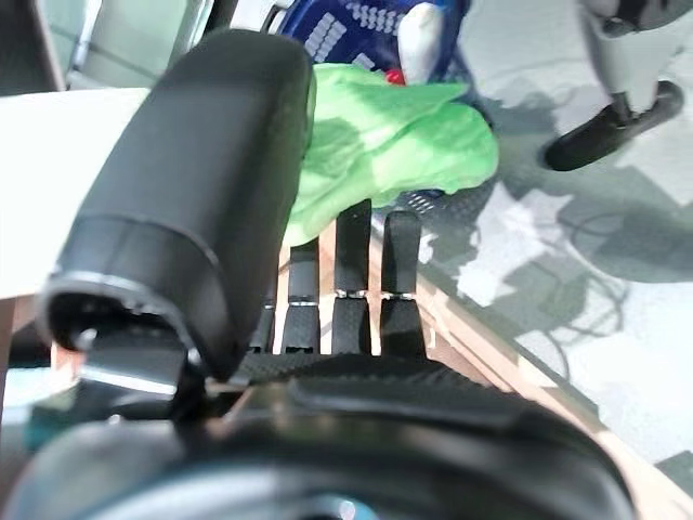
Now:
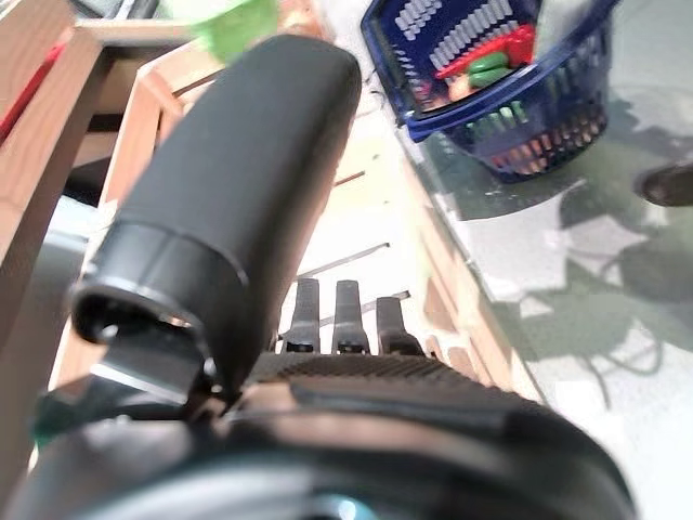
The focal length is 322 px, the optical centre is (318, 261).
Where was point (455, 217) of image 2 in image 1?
hidden
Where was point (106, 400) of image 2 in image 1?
on the gripper
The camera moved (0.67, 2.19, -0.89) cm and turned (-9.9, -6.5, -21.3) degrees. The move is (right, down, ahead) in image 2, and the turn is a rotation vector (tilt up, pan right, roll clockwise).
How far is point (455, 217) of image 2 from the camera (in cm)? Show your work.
In image 1: hidden, so can't triangulate
Estimated depth ≈ 76.8 cm
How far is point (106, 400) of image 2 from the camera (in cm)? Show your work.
In image 1: it moves with the camera, so can't triangulate
Estimated depth ≈ 5.1 cm
